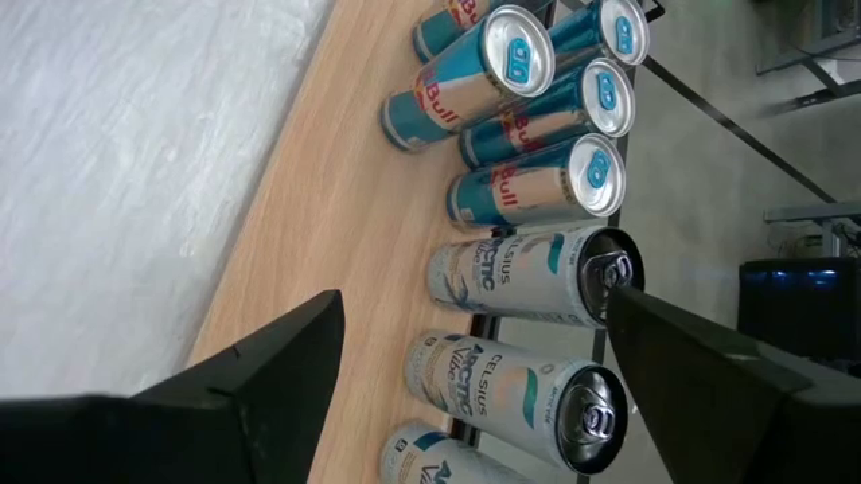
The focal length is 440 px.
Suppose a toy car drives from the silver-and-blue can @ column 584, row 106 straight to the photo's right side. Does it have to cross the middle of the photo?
No.
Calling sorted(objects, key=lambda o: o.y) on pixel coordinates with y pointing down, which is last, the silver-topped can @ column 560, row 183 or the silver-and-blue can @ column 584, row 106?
The silver-topped can.
